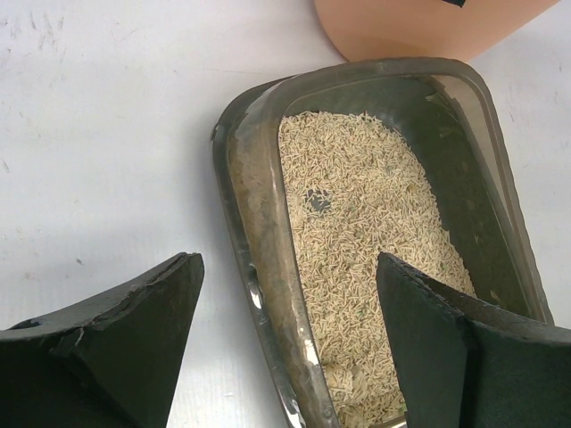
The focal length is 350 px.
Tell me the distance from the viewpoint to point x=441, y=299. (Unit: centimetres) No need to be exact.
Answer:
9
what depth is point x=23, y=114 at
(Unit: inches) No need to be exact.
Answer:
11
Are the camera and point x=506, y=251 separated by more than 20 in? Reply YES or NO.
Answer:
NO
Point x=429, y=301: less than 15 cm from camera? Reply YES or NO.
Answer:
YES
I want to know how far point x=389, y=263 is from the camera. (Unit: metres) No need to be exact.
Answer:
0.13
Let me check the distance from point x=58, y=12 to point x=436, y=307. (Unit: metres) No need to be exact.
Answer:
0.37
